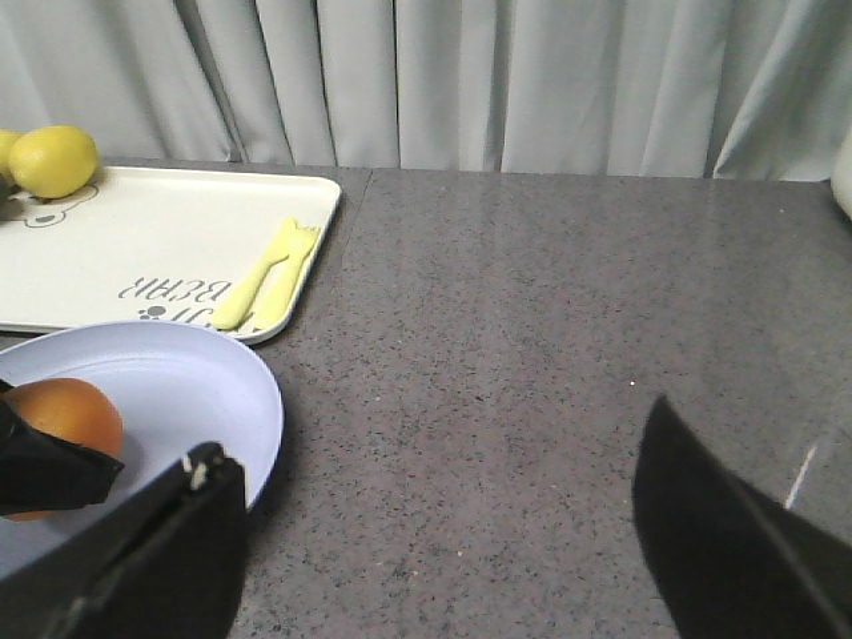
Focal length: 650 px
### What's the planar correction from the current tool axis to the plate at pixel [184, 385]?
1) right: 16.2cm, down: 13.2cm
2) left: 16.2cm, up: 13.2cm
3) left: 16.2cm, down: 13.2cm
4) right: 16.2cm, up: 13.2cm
3)

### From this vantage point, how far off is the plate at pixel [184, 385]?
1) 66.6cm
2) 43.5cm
2)

